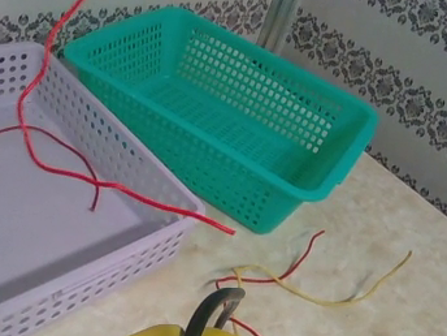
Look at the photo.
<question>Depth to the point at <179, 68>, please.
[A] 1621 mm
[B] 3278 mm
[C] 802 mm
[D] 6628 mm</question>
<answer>[C] 802 mm</answer>
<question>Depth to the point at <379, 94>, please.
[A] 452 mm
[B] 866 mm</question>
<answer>[B] 866 mm</answer>
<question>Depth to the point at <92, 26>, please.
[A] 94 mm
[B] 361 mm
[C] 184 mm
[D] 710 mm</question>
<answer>[D] 710 mm</answer>
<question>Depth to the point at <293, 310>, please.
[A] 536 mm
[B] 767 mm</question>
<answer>[A] 536 mm</answer>
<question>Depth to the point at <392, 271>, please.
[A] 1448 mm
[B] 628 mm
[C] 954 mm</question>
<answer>[B] 628 mm</answer>
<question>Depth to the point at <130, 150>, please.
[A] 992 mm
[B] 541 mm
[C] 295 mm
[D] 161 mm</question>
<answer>[B] 541 mm</answer>
